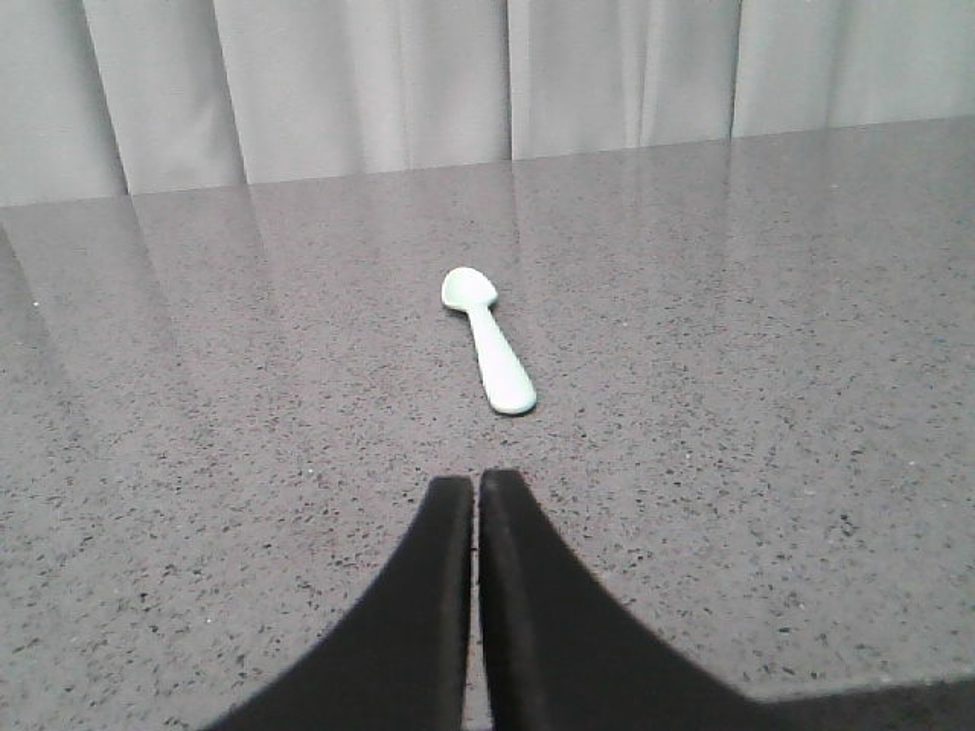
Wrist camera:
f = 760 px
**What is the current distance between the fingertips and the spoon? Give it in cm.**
33.0

